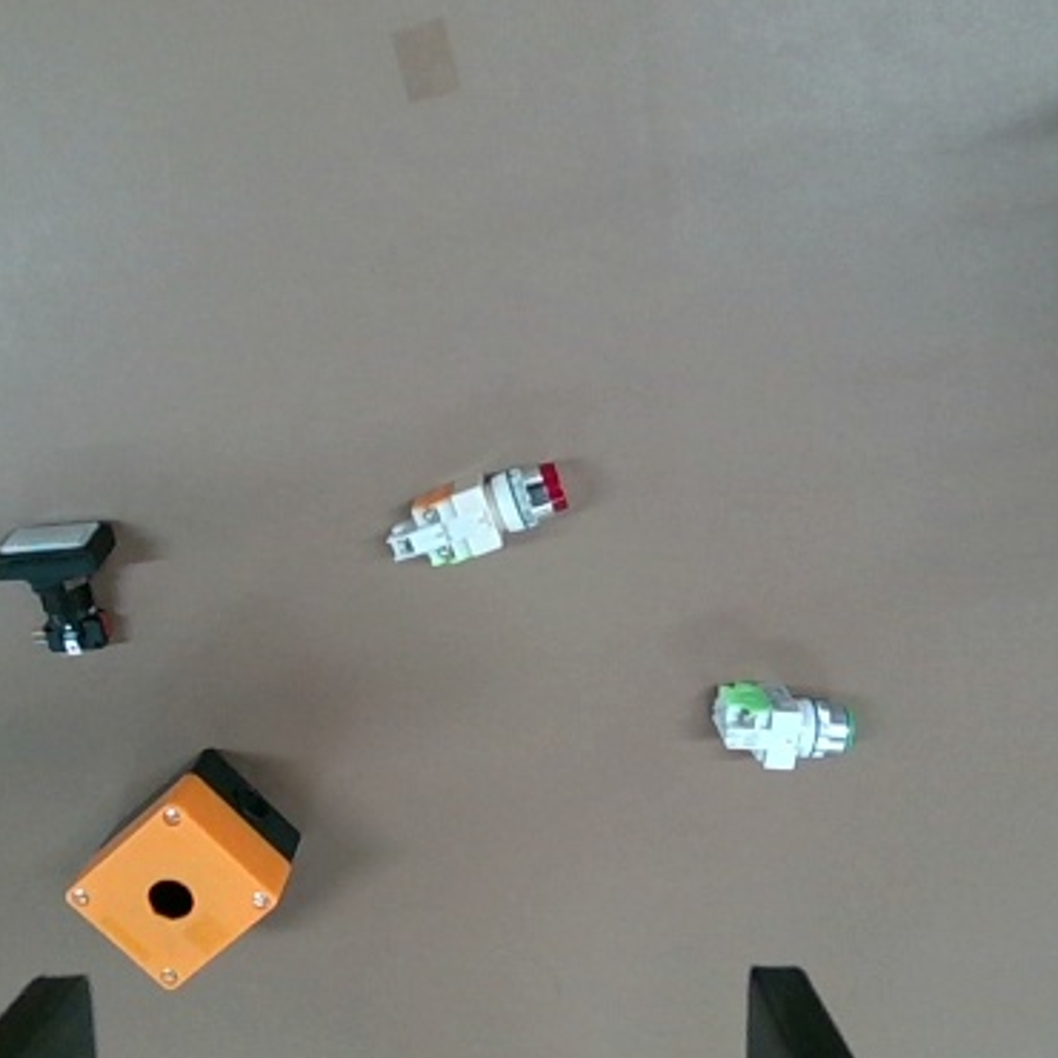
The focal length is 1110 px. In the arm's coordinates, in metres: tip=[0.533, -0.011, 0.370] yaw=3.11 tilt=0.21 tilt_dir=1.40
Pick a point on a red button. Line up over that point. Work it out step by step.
Red button: at (484, 510)
Where the gripper would land: (496, 490)
Gap right in the image ≈ -0.005 m
Gap up in the image ≈ -0.007 m
Image right, in the arm's axes = (cos(yaw), sin(yaw)) = (cos(3.11), sin(3.11)) = (-1.000, 0.032)
Image up, in the arm's axes = (-sin(yaw), cos(yaw)) = (-0.032, -1.000)
Move = gap right × image right + gap up × image up = -0.005 × (-1.000, 0.032) + (-0.007) × (-0.032, -1.000) = (0.005, 0.007) m
Target = tip + move = (0.533, -0.011) + (0.005, 0.007) = (0.538, -0.004) m
Distance to move = √(0.005² + 0.007²) = 0.009 m
Lined up already (within 0.02 m)? 0.009 < 0.02, so yes
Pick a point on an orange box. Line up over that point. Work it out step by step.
Orange box: at (181, 873)
Where the gripper would land: (496, 490)
Gap right in the image ≈ -0.151 m
Gap up in the image ≈ -0.174 m
Image right, in the arm's axes = (cos(yaw), sin(yaw)) = (cos(3.11), sin(3.11)) = (-1.000, 0.032)
Image up, in the arm's axes = (-sin(yaw), cos(yaw)) = (-0.032, -1.000)
Move = gap right × image right + gap up × image up = -0.151 × (-1.000, 0.032) + (-0.174) × (-0.032, -1.000) = (0.157, 0.169) m
Target = tip + move = (0.533, -0.011) + (0.157, 0.169) = (0.690, 0.158) m
Distance to move = √(0.157² + 0.169²) = 0.231 m
Lined up already (within 0.02 m)? 0.231 ≥ 0.02, so no
